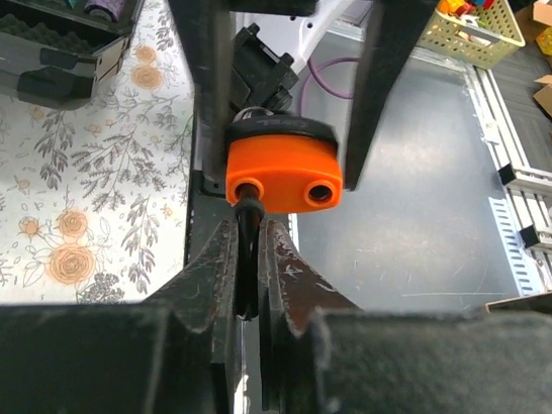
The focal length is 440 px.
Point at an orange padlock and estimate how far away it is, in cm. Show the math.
Position in the image: (284, 146)
Opposite edges: (227, 164), (339, 164)
Size in the image = 339 − 227 = 112 px
True size ≈ 4.0 cm
Distance from the camera = focal length × true size / size in the image = 440 × 4.0 / 112 = 15.7 cm
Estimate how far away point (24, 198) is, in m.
0.431
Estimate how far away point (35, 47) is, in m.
0.315
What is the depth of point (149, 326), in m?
0.033
